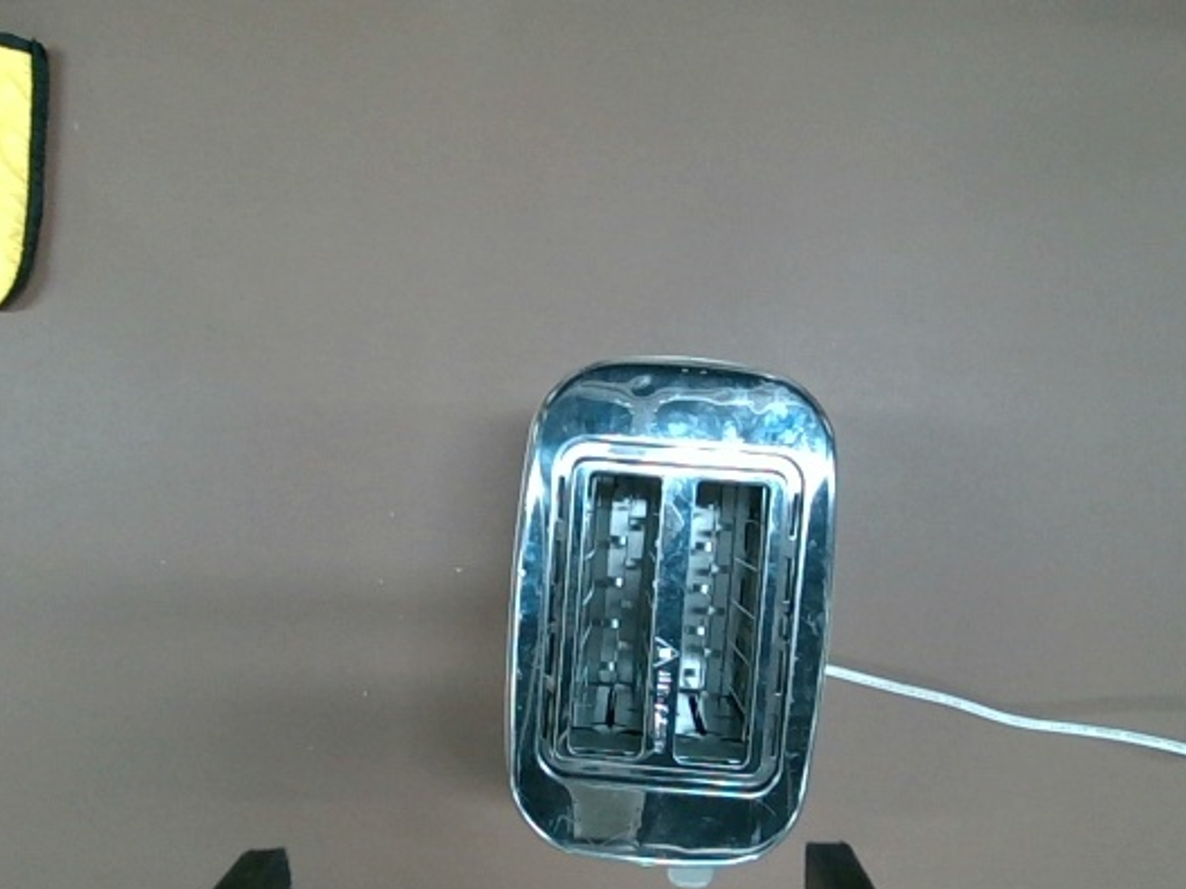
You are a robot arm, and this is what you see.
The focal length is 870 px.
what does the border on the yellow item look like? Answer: Black fabric-like trim
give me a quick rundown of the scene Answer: A shiny two-slot toaster sits on a plain brown surface, seen from above with both slots empty and a white cord running off to the right. A yellow item with black edging is partly visible at the upper left. Two dark gripper tips show at the bottom edge.
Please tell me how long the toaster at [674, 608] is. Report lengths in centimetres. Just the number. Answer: 24.6
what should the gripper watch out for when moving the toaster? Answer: Its attached power cord
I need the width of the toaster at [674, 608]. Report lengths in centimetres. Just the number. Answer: 15.6
